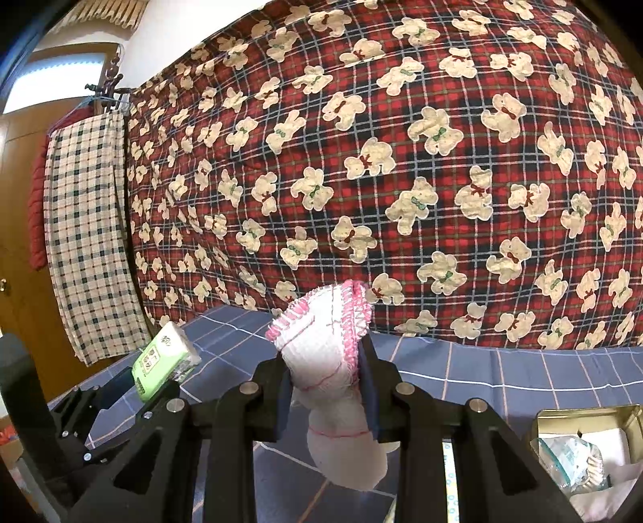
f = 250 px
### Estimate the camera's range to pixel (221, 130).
Roughly 42.0cm.

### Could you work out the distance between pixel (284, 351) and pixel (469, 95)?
Around 37.3cm, point to point.

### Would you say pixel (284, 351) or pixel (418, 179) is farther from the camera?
Pixel (418, 179) is the farther one.

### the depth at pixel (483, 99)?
Somewhere near 21.7cm.

